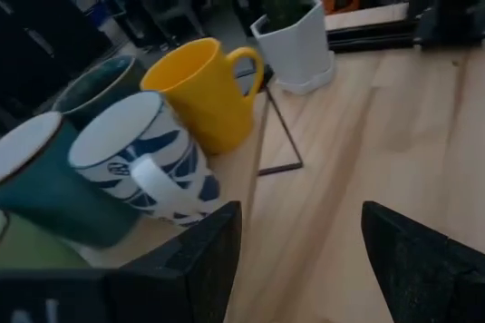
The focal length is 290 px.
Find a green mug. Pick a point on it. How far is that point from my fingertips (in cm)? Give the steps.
Where the fingertips would meet: at (307, 217), depth: about 11.0 cm
Green mug: at (37, 189), depth: about 22.9 cm
Forward = object depth - fingertip depth = 22.9 - 11.0 = 11.9 cm
Right of the fingertips: about -20.2 cm
Down from the fingertips: about -0.1 cm
Straight-line distance = sqrt(forward^2 + right^2 + down^2) = sqrt(11.9^2 + (-20.2)^2 + (-0.1)^2) = 23.4 cm
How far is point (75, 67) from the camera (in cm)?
405.7
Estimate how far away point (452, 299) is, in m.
0.06
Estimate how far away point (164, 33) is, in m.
3.70
